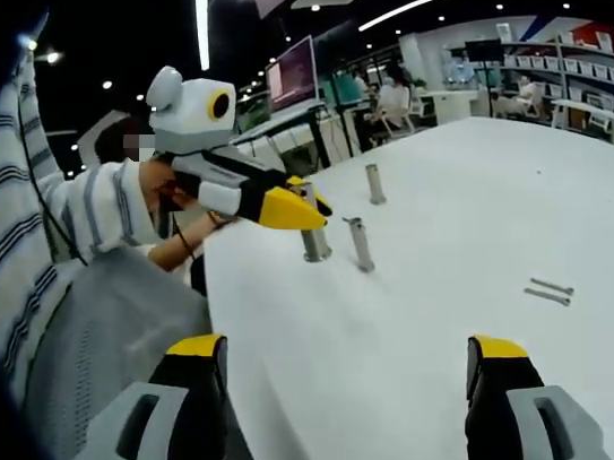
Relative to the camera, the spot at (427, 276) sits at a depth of 0.214 metres.
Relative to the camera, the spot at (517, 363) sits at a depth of 0.054 metres.
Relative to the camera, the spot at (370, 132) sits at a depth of 2.379 metres.
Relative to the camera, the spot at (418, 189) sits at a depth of 0.378 metres.
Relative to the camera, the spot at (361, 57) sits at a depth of 4.374 metres.
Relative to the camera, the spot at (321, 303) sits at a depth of 0.237 metres.
